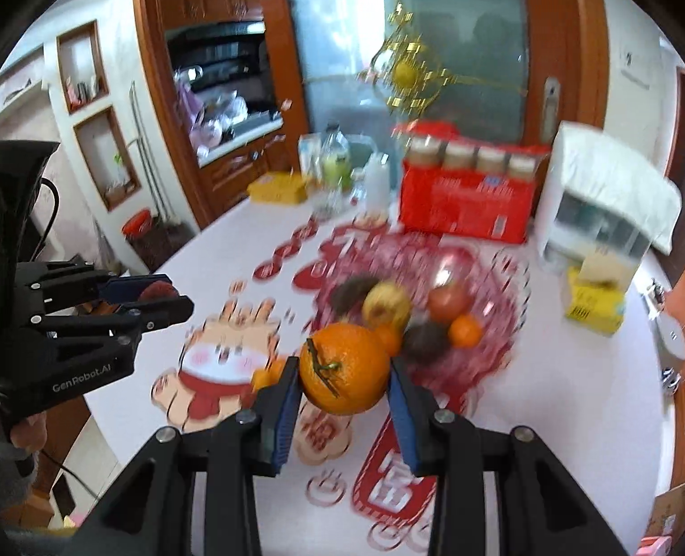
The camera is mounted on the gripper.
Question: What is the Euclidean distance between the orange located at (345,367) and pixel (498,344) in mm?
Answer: Close to 284 mm.

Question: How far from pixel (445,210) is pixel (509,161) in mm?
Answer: 174 mm

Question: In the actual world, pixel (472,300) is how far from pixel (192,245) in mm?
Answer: Around 666 mm.

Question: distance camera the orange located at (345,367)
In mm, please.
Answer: Roughly 98 mm from the viewpoint.

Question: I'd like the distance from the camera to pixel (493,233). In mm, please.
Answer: About 509 mm from the camera.

